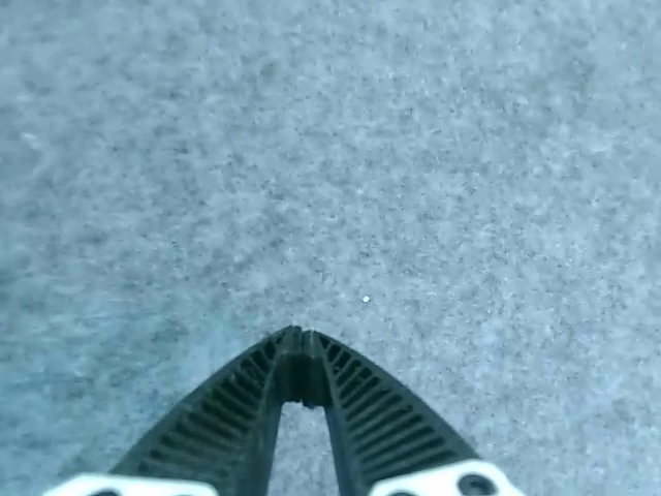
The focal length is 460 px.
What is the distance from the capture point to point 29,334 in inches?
5.02

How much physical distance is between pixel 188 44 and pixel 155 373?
0.101 m

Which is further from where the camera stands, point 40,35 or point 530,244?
point 530,244

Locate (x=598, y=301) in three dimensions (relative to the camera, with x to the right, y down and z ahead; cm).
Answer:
(9.4, 1.9, 17.1)

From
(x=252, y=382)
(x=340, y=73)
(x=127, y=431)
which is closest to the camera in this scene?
(x=252, y=382)

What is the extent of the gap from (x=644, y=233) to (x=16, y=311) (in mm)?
214

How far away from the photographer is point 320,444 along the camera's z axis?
0.470 ft

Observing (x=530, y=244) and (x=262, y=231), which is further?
(x=530, y=244)

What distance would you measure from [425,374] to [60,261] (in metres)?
0.115

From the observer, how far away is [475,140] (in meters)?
0.168

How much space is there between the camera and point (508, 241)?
0.166 meters

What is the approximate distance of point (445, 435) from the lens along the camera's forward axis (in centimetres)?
8.7

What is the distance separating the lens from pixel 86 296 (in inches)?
5.20

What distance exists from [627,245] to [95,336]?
18.5 cm

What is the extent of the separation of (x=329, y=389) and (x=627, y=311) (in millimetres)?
130

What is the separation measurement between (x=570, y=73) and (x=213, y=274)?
0.154 m

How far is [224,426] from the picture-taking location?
90mm

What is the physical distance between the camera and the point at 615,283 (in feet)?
0.570

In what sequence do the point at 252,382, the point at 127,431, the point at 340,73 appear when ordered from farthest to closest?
the point at 340,73 > the point at 127,431 > the point at 252,382

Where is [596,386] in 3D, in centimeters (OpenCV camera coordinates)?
(9.0, 4.9, 16.5)

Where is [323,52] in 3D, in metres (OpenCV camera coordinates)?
(-0.006, -0.066, 0.158)

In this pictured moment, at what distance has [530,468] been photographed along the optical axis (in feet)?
0.506
